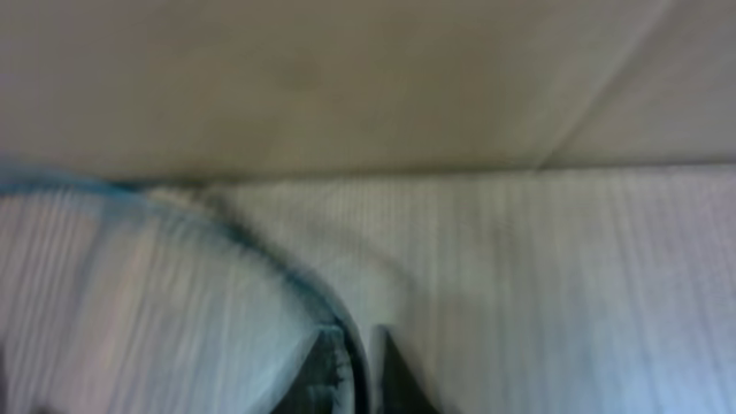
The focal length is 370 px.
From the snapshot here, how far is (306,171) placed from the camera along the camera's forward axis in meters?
0.171

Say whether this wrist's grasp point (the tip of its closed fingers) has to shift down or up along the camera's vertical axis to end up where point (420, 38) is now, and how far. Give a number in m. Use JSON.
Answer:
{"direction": "up", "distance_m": 0.078}

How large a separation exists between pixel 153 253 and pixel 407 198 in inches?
5.05

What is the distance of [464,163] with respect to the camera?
0.162 m

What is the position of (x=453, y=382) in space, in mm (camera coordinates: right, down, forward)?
(35, 71, 148)

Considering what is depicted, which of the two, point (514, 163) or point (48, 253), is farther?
point (48, 253)

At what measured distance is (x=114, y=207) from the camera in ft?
0.639

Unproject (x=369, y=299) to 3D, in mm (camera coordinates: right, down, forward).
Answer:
(2, 41, 163)

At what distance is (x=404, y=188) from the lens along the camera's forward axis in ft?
0.572

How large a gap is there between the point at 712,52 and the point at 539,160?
0.210ft

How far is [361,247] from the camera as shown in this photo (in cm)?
17.0

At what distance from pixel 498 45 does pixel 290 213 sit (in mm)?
118

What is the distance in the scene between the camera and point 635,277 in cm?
14.9

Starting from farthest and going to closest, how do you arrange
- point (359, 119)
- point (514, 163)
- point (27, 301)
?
point (27, 301)
point (514, 163)
point (359, 119)

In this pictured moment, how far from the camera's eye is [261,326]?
0.166 metres

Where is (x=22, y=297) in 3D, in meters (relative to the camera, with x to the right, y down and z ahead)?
(-0.174, 0.047, 0.188)

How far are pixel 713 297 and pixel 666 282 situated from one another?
1.6 cm

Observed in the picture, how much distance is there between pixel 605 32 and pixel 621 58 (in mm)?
12

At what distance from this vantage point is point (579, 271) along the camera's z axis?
0.503 ft

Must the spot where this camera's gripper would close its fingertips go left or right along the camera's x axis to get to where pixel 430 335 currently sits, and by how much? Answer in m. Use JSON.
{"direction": "right", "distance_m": 0.028}

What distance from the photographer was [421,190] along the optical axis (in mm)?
173

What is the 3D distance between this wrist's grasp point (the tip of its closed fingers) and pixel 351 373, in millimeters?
69

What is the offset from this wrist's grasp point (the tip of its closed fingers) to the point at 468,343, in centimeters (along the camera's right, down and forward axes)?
(4.3, 2.2, 5.7)

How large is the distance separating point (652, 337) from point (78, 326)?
0.252 metres

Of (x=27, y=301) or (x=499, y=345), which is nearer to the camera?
(x=499, y=345)

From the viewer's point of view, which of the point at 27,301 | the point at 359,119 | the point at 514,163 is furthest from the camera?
the point at 27,301
